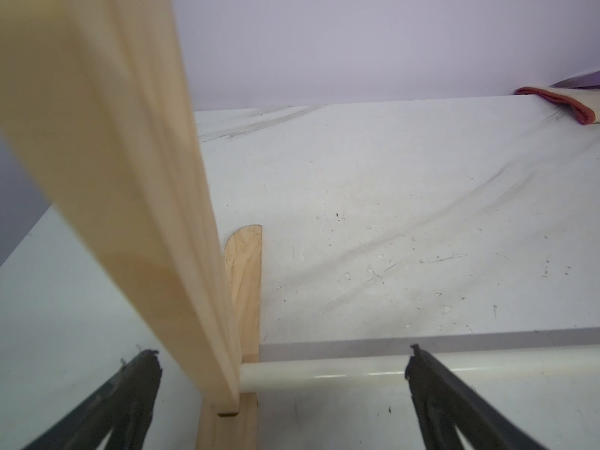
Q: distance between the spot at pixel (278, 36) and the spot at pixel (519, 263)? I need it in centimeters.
roughly 37 centimeters
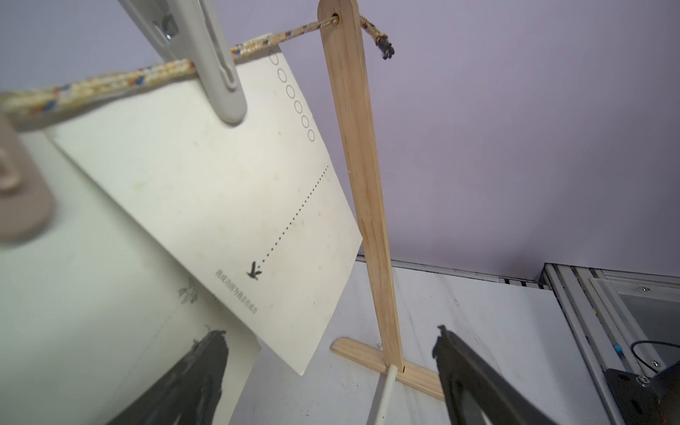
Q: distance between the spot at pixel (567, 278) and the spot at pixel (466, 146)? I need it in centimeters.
roughly 33 centimeters
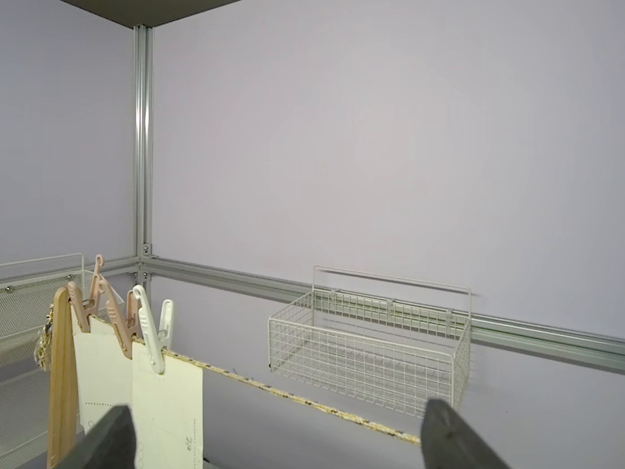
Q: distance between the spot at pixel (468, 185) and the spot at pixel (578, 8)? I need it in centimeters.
roughly 25 centimeters
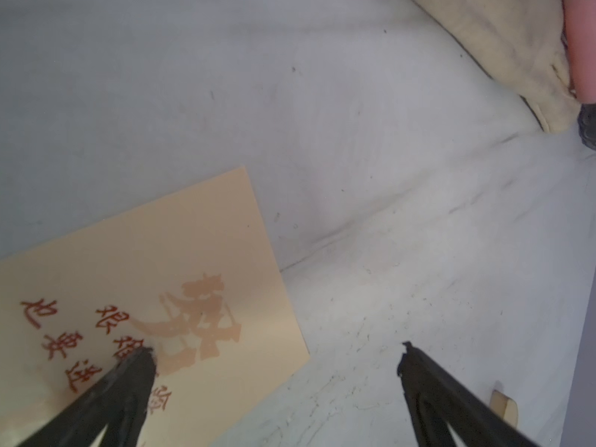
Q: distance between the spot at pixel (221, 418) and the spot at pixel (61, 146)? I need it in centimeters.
roughly 12 centimeters
